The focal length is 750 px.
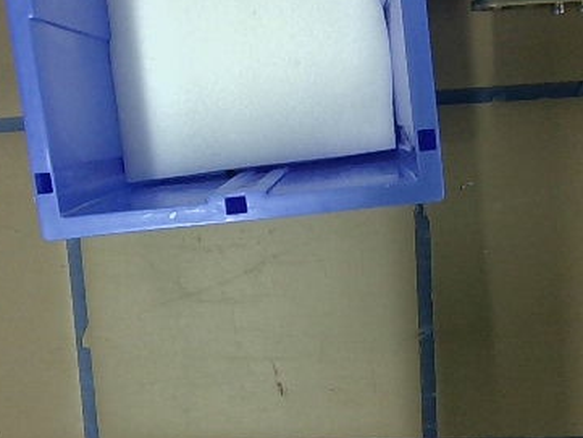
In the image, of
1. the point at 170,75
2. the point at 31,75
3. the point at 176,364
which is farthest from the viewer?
the point at 176,364

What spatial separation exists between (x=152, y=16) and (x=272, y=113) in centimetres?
9.7

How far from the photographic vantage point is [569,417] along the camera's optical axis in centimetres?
52.6

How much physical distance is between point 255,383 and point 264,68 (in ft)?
0.749

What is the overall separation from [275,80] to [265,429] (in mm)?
255

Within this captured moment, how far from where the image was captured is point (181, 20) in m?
0.468

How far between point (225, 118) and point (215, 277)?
0.401 ft

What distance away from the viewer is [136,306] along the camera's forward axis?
21.49 inches

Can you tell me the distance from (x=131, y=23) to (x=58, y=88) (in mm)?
92

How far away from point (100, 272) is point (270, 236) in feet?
0.419

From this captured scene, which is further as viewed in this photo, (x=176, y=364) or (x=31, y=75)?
(x=176, y=364)

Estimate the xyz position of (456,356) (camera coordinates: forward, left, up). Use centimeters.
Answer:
(52.7, -11.6, -9.7)

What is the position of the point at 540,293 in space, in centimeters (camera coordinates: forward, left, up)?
(51.4, -17.1, -5.1)

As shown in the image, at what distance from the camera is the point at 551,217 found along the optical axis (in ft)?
1.658

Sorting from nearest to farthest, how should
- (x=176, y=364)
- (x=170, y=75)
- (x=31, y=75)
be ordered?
(x=31, y=75) → (x=170, y=75) → (x=176, y=364)

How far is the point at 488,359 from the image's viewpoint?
52.5cm

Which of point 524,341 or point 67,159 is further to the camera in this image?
point 524,341

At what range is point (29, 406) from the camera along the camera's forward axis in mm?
567

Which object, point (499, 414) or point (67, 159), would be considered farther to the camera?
point (499, 414)

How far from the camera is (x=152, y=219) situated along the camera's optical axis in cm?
38.1

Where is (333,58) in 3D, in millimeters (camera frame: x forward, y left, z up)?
(465, -26, 100)

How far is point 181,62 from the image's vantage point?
1.549 feet

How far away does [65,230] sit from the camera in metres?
0.387
